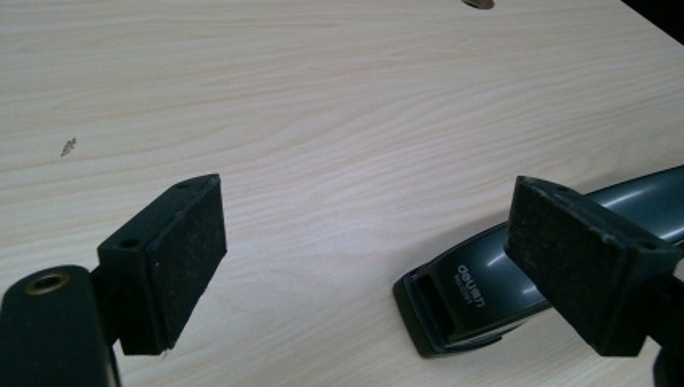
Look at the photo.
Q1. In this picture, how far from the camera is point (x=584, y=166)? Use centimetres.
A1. 29.8 centimetres

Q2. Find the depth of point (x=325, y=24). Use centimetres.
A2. 35.0 centimetres

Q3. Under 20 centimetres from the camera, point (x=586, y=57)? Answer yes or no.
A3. No

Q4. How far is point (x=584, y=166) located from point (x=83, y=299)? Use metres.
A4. 0.350 metres

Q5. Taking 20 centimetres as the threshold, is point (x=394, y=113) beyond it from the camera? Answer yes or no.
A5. Yes

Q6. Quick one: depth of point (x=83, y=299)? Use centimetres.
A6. 6.1 centimetres

